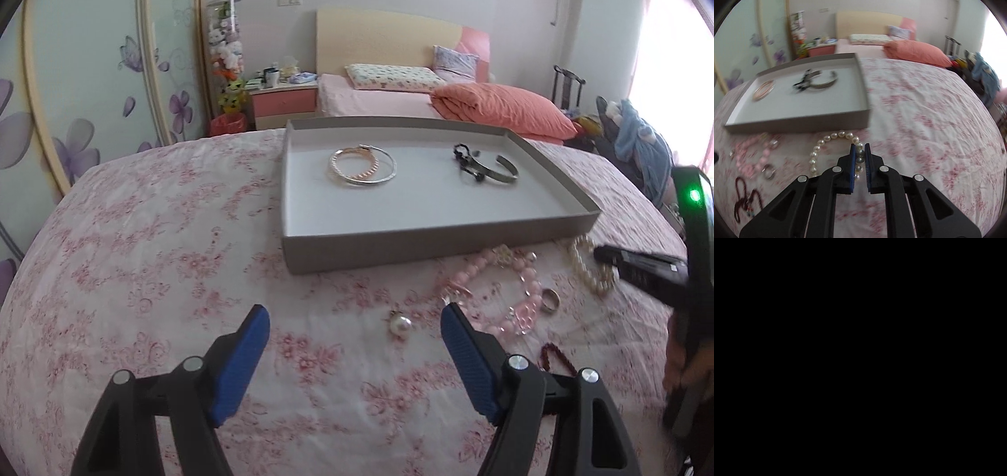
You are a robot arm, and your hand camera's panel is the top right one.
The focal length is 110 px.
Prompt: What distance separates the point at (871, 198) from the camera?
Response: approx. 9.4 centimeters

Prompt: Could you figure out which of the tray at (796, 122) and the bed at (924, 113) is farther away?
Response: the bed

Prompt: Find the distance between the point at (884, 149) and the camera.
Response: approx. 13.1 centimeters

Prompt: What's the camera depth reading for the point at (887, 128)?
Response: approx. 15.1 centimeters

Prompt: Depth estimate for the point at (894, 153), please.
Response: approx. 12.7 centimeters

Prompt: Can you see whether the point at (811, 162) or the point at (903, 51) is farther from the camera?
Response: the point at (903, 51)

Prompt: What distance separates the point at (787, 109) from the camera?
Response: approx. 16.8 centimeters

